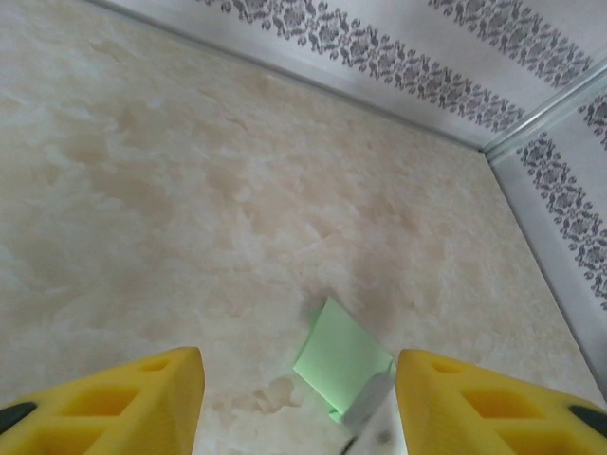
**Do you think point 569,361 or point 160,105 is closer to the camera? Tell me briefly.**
Closer: point 160,105

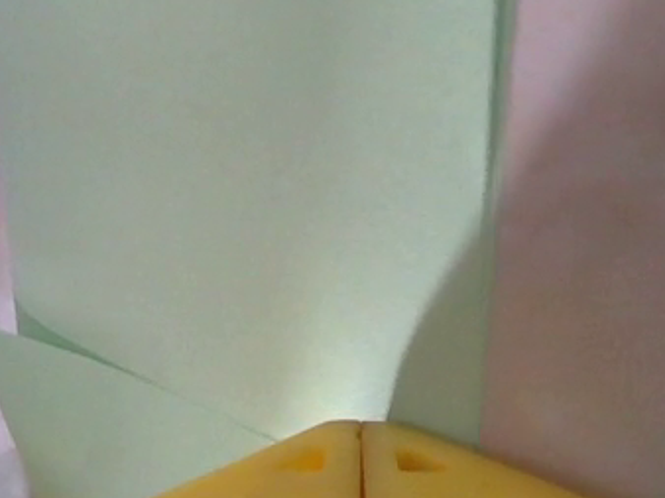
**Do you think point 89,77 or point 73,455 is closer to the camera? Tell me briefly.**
Closer: point 89,77

